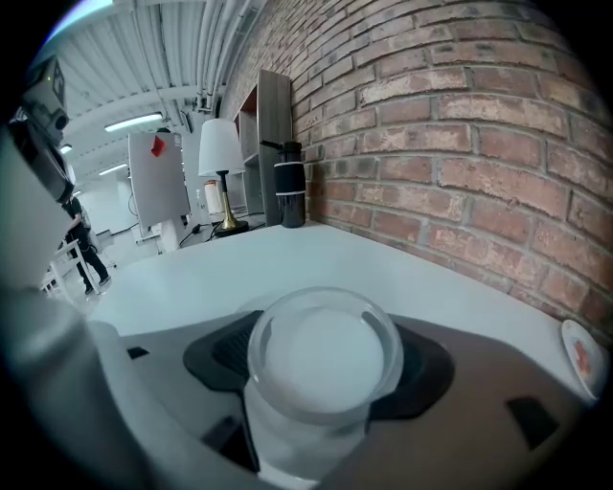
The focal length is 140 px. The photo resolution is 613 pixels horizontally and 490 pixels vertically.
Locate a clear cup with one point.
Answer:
[324, 354]

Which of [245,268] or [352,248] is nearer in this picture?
[245,268]

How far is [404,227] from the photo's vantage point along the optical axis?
0.27 meters

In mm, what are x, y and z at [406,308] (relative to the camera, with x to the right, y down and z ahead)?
(120, 80, 149)

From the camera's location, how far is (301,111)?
1.343ft

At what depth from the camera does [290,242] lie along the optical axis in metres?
0.34

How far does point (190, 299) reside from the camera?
0.17m

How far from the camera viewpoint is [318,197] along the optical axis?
469mm

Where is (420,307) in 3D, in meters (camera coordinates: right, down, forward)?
(0.139, 0.081, 0.146)

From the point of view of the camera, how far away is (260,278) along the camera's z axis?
0.708 feet

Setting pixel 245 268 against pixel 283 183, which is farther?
pixel 283 183

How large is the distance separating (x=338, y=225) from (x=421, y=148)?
28.4 cm

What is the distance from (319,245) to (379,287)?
6.53 inches

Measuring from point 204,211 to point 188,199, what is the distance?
666mm

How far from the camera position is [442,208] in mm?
199

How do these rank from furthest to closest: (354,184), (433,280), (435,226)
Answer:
(354,184), (435,226), (433,280)

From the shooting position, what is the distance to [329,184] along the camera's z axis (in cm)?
41.0

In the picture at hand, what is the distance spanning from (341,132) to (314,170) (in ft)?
0.50
